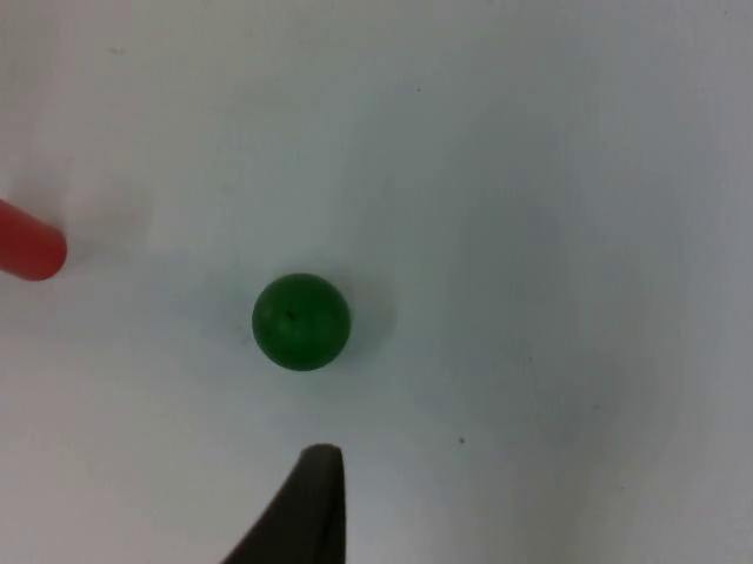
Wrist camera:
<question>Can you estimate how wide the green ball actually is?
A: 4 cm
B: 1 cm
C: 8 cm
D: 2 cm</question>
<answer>A</answer>
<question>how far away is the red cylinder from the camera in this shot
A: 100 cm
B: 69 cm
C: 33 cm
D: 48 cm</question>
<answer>C</answer>
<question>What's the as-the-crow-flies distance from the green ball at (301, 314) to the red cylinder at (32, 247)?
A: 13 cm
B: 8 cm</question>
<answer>A</answer>
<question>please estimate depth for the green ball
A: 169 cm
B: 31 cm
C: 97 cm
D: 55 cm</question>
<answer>B</answer>
